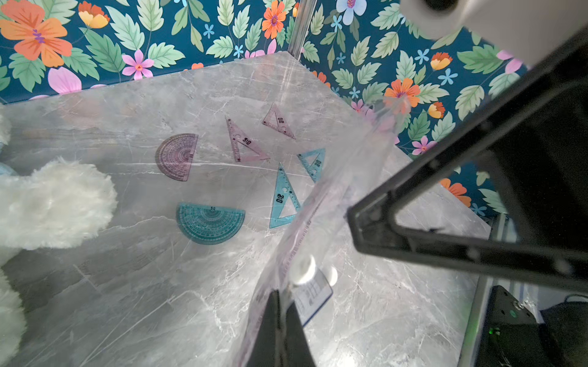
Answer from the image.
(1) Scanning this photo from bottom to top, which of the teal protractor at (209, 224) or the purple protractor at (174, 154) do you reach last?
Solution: The purple protractor
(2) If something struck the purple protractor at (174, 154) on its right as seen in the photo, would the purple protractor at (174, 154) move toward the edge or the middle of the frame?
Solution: The edge
